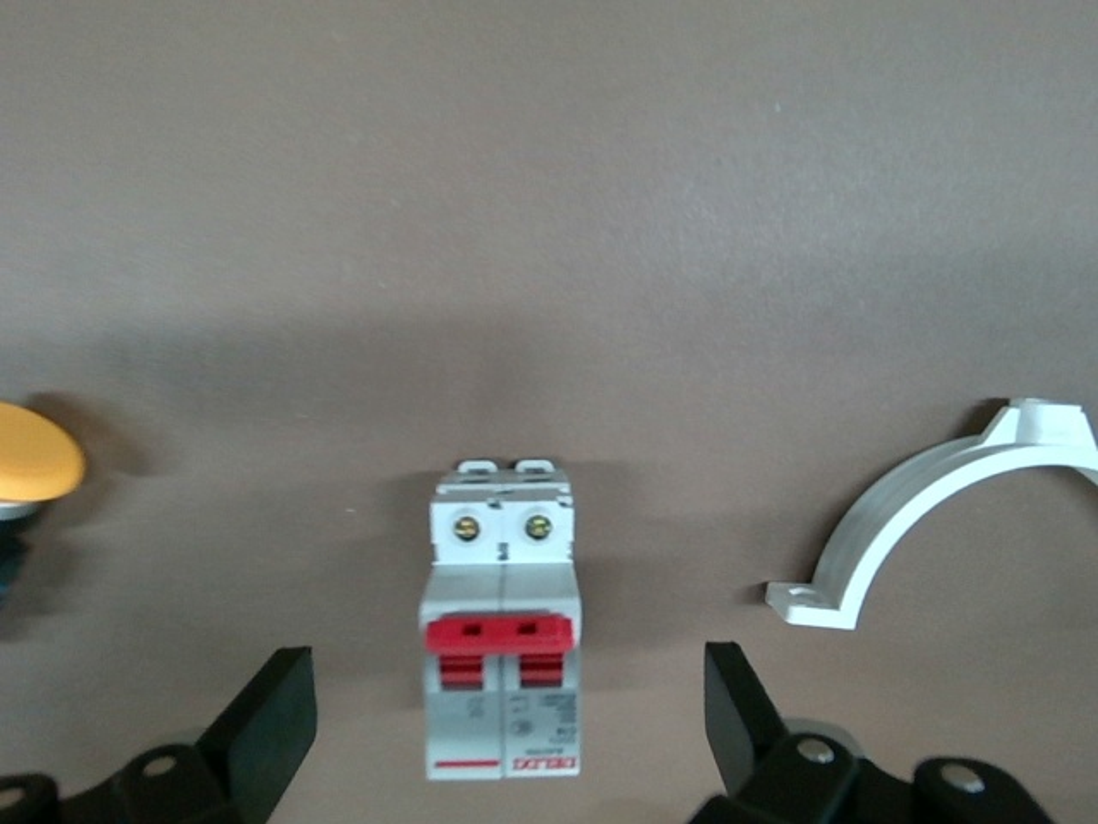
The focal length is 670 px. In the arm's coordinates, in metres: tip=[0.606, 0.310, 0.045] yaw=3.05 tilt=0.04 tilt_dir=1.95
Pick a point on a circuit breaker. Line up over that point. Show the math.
Circuit breaker: pixel (500, 642)
Spot straight below the gripper: (509, 656)
Offset right in the picture ≈ -0.001 m
Offset up in the picture ≈ 0.015 m
Picture right, in the arm's axes = (cos(yaw), sin(yaw)) = (cos(3.05), sin(3.05)) = (-0.996, 0.091)
Picture up, in the arm's axes = (-sin(yaw), cos(yaw)) = (-0.091, -0.996)
Move = offset right × picture right + offset up × picture up = -0.001 × (-0.996, 0.091) + 0.015 × (-0.091, -0.996) = (0.000, -0.015) m
New position = tip + move = (0.606, 0.310) + (0.000, -0.015) = (0.606, 0.295) m
Distance to move = √(0.000² + (-0.015)²) = 0.015 m
Lined up before the move (within 0.02 m)? 0.015 < 0.02, so yes
